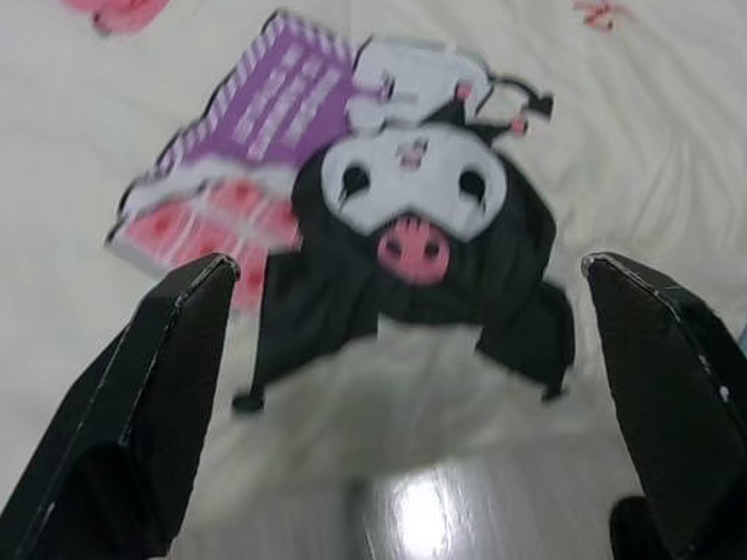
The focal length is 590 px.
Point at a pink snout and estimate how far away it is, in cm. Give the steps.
Pixel: (412, 251)
Opposite edges: (383, 232), (447, 269)
Size in pixels = √((447 − 383)² + (269 − 232)²) = 74 px
Actual size ≈ 4.0 cm
Distance = focal length × actual size ÷ size in pixels = 590 × 4.0 ÷ 74 = 31.9 cm
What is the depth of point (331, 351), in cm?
31.0
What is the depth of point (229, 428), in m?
0.30
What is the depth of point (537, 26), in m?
0.40
